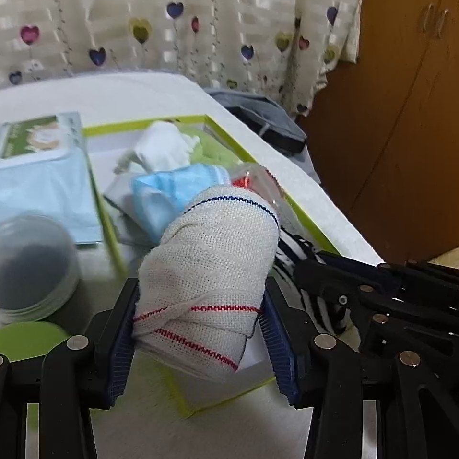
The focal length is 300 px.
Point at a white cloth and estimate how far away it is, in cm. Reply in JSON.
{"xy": [203, 281], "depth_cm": 9.3}
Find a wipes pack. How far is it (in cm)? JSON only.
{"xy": [40, 173], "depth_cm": 18.5}
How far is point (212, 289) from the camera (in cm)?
9.2
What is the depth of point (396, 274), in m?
0.14
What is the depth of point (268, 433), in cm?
13.9
